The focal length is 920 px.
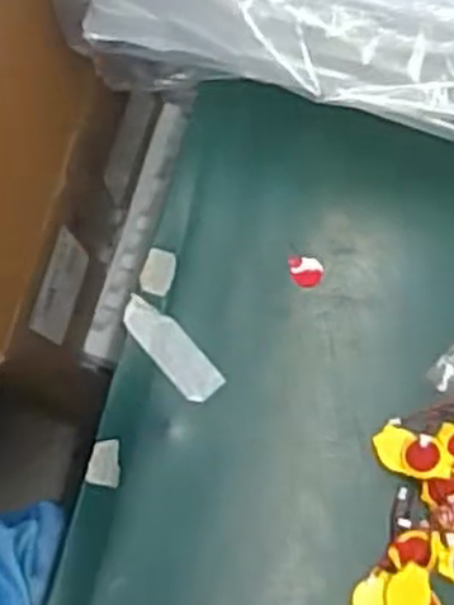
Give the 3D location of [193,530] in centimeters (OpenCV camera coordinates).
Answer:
(-1.5, 10.3, 42.5)

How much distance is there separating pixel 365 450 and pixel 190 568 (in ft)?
0.321

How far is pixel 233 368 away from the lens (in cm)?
45.2

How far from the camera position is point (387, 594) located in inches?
16.38

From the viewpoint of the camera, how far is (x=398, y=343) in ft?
1.508

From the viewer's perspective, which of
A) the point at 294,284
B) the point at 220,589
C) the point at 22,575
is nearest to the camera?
the point at 220,589

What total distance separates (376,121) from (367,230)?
0.058 metres

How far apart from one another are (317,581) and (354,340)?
11.6 cm

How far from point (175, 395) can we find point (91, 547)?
0.079 meters

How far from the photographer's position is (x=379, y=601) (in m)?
0.416

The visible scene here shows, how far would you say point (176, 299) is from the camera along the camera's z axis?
463 mm

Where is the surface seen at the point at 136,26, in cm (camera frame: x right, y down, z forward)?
(-5.0, -15.2, 49.8)

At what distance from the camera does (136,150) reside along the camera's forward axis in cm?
82.0

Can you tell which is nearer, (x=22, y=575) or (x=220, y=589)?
(x=220, y=589)

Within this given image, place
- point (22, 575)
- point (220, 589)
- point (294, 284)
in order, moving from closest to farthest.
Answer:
point (220, 589) < point (294, 284) < point (22, 575)

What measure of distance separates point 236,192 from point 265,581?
0.635 ft

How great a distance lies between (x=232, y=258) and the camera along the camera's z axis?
0.473 meters

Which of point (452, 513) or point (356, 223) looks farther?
point (356, 223)

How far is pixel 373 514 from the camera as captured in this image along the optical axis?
0.430m

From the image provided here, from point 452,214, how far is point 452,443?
11.9cm

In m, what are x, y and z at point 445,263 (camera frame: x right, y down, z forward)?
(0.112, -0.020, 0.469)

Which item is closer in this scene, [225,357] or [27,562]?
[225,357]

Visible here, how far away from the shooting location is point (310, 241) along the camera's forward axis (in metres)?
0.477
